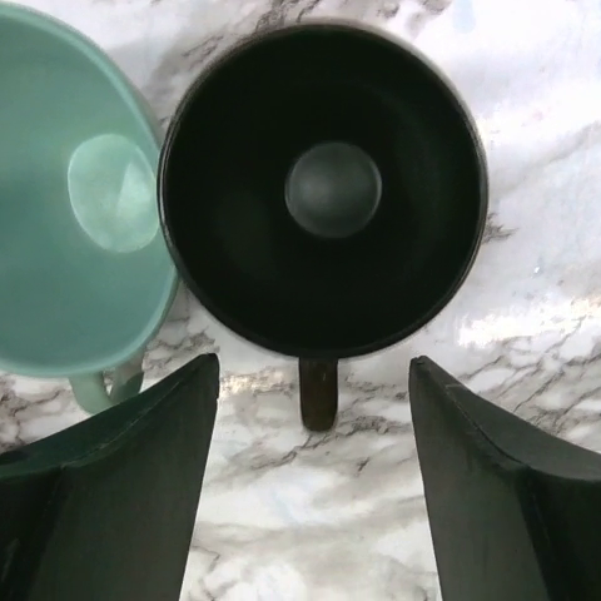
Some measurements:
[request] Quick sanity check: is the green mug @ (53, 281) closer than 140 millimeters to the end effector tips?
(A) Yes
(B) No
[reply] (A) Yes
